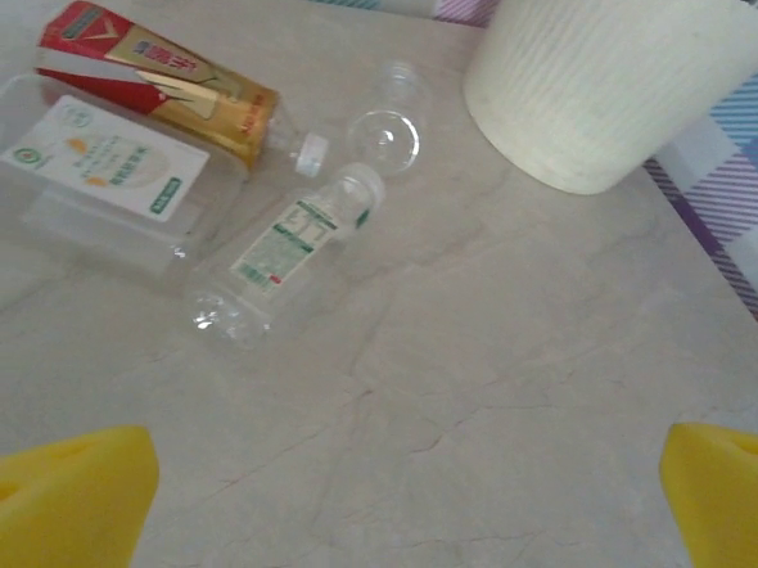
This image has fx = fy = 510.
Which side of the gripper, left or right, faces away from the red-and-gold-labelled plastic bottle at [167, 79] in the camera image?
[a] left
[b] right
[b] right

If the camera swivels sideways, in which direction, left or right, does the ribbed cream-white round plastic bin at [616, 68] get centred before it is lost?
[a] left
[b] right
[b] right

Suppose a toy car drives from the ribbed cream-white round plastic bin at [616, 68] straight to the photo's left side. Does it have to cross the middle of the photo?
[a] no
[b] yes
[b] yes

